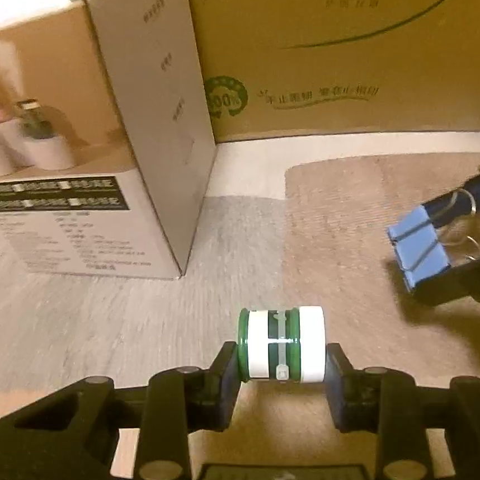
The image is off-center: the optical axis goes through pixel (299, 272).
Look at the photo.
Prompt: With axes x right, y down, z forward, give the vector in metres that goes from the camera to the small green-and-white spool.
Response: (-0.001, 0.033, 0.142)

